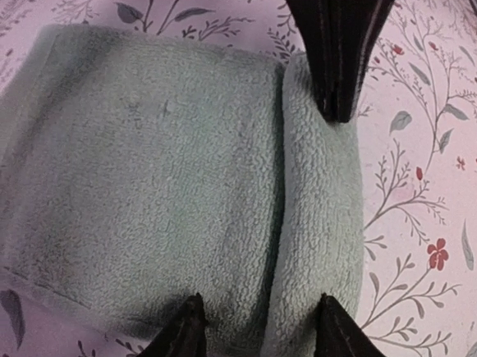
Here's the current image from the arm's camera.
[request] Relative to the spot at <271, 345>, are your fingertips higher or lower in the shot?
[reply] higher
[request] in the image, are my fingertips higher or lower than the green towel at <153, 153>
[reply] lower
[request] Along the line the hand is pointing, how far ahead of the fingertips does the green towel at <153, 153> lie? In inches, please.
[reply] 1.4in
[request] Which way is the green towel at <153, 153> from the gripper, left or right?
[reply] left
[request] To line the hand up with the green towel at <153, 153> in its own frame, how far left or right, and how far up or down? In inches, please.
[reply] left 1.7in, up 1.8in
